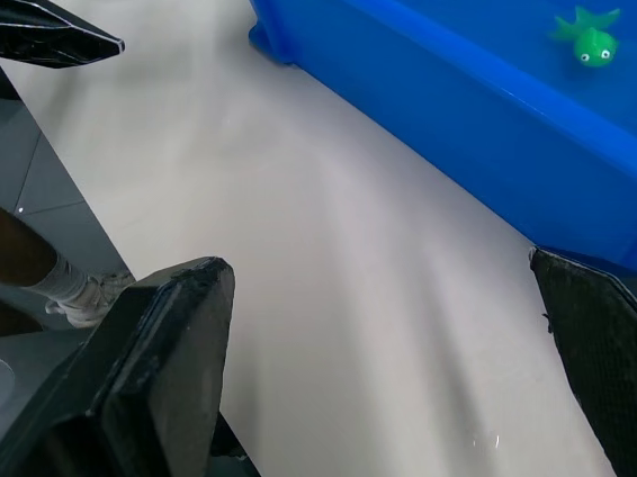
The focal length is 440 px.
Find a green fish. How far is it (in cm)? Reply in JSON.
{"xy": [594, 46], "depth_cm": 21.1}
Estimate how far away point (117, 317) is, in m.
0.06
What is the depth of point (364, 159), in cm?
22.7
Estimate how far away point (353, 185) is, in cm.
22.1
